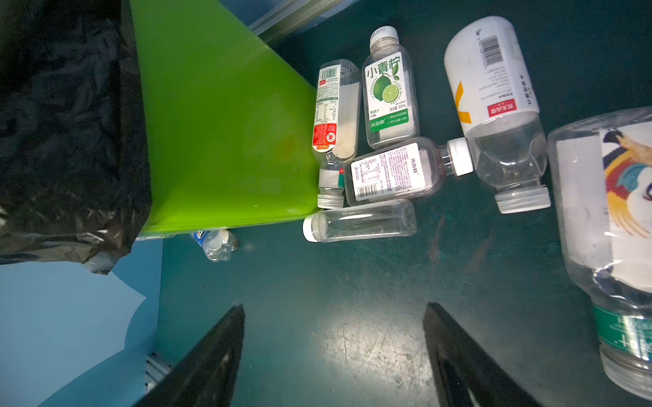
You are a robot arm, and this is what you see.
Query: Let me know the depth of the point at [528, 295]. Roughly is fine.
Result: about 24 cm
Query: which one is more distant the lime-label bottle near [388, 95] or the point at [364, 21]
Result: the point at [364, 21]
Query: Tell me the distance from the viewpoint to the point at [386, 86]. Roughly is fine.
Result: about 31 cm
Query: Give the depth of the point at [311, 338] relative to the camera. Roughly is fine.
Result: about 38 cm
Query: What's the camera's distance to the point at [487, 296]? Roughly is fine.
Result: about 26 cm
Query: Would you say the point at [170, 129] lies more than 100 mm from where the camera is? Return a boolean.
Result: true
